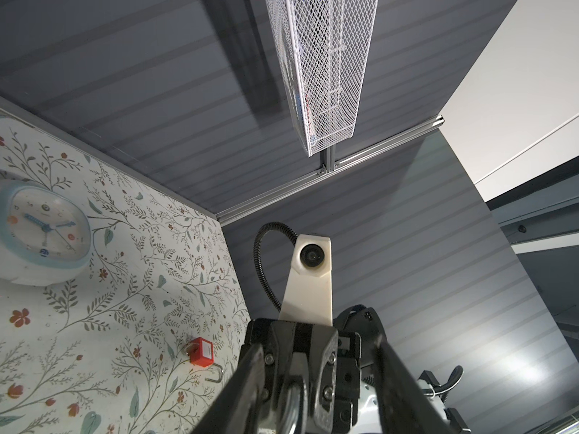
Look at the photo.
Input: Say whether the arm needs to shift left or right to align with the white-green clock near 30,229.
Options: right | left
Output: left
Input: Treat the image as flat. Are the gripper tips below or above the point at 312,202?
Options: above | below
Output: below
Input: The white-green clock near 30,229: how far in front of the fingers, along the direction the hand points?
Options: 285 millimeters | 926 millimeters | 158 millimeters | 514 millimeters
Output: 158 millimeters
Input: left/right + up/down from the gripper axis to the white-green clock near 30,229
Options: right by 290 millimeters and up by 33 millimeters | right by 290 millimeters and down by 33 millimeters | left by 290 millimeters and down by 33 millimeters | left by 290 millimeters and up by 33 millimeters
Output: left by 290 millimeters and down by 33 millimeters
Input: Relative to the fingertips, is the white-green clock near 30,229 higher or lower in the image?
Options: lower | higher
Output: higher
